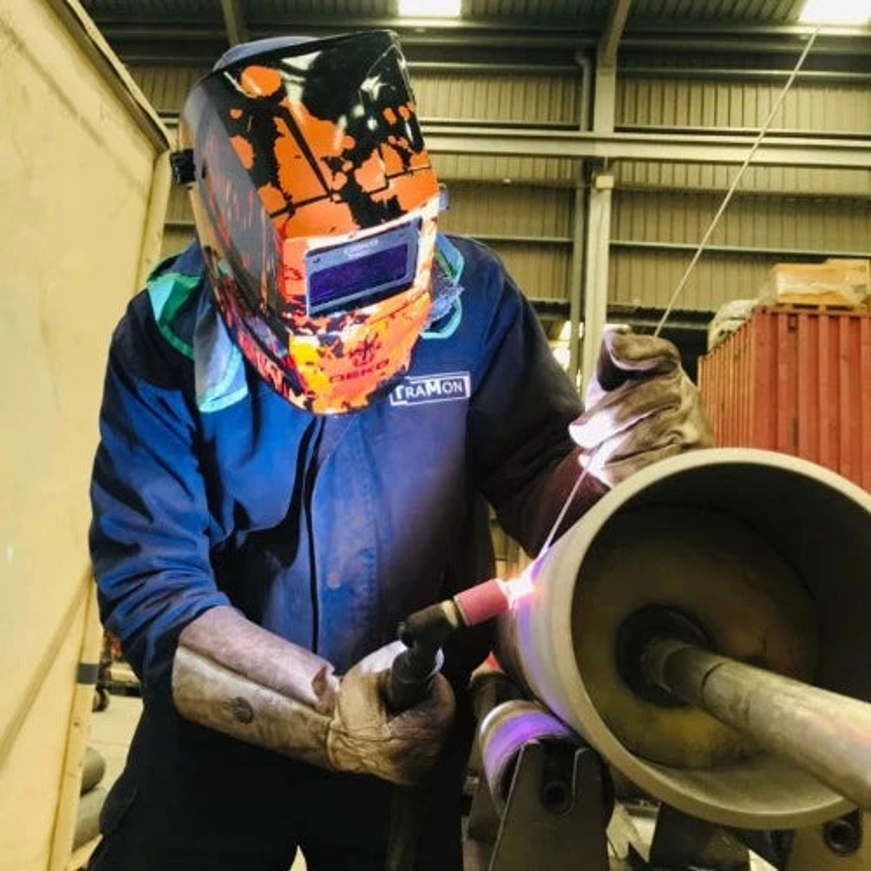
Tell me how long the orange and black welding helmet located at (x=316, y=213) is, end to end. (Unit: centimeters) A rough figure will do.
approx. 34 centimeters
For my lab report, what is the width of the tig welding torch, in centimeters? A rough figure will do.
approx. 3 centimeters
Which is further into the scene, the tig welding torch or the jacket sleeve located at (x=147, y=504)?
the jacket sleeve
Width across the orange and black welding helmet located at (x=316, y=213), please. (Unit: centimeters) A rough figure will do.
approx. 22 centimeters
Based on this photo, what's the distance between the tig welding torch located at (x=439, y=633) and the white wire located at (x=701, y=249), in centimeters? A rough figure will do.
approx. 44 centimeters
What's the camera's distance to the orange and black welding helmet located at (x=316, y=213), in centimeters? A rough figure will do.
approx. 109 centimeters
